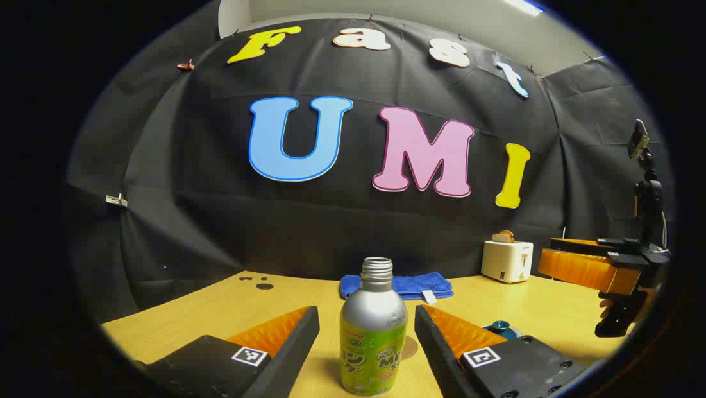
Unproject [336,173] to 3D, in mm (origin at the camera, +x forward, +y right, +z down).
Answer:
(594, -47, -83)

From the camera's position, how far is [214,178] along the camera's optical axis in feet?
1.85

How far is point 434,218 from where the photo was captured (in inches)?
24.65

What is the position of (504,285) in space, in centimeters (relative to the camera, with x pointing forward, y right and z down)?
(50.2, 50.9, 32.4)

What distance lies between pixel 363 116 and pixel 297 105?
0.21 meters

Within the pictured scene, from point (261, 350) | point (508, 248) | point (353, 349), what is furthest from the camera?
point (508, 248)

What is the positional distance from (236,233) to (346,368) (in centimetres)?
58.5

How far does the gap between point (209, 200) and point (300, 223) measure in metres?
0.33

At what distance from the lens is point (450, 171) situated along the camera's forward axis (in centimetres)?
61.8

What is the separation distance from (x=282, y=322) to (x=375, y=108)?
651 millimetres

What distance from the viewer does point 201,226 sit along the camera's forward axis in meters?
0.56

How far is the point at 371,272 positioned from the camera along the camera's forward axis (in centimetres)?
15.0

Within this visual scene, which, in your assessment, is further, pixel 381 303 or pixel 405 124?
pixel 405 124

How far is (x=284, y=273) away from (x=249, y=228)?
0.19 m

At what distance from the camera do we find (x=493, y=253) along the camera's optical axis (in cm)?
62.7

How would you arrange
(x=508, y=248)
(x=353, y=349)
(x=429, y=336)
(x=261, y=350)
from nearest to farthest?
(x=261, y=350) → (x=429, y=336) → (x=353, y=349) → (x=508, y=248)

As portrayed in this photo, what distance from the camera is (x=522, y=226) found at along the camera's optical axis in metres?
0.66

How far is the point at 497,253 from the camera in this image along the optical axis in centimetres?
60.8

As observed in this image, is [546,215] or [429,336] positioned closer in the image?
[429,336]

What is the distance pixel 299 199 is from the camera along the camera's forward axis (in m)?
0.59

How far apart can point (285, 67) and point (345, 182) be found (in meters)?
0.55

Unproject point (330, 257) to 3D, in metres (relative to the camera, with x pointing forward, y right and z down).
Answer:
(0.601, -0.070, 0.198)

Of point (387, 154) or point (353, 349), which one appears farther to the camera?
point (387, 154)
